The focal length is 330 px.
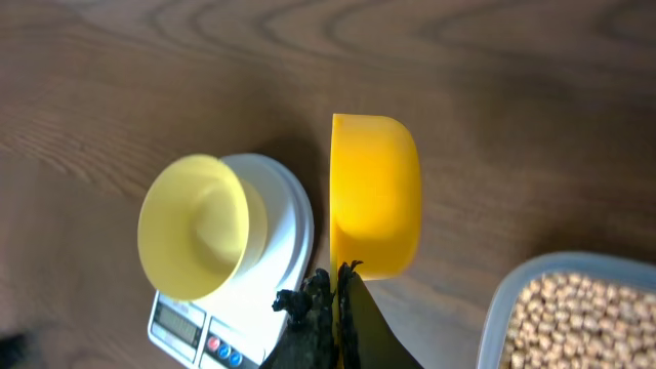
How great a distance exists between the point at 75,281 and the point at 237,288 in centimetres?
29.0

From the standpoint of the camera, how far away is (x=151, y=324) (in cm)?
35.4

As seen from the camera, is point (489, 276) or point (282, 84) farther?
point (282, 84)

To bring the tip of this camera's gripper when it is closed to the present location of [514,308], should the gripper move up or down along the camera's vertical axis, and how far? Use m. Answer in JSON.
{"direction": "down", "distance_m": 0.039}

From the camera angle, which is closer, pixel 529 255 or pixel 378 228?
pixel 378 228

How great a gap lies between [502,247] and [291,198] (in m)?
0.175

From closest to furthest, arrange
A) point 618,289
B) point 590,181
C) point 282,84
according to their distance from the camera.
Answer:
point 618,289 → point 590,181 → point 282,84

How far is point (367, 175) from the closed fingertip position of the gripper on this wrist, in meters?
0.041

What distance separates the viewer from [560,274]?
18.9 cm

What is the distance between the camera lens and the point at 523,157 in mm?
262

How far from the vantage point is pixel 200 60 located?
42.0cm

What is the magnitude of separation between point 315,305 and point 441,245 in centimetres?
21.9

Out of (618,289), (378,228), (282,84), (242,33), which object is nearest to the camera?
(378,228)

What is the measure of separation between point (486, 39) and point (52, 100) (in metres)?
0.633

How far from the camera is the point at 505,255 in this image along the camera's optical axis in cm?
25.5

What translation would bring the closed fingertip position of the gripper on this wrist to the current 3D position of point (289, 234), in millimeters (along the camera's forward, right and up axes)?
(191, -30, -9)

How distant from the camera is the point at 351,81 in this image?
33.2cm

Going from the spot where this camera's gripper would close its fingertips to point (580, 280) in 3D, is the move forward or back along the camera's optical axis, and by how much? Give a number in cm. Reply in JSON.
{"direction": "forward", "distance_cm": 9.1}

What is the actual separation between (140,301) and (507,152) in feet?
1.363

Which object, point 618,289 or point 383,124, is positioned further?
point 618,289

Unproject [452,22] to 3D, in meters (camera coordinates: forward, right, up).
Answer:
(0.304, 0.118, 0.148)

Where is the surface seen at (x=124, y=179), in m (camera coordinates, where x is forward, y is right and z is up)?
(0.435, -0.263, 0.004)

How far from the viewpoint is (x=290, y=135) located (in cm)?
34.8

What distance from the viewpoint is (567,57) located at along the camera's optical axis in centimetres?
26.4

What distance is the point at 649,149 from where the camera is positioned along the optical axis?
0.765 feet

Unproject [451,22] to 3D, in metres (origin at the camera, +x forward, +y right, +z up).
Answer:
(0.305, 0.117, 0.148)
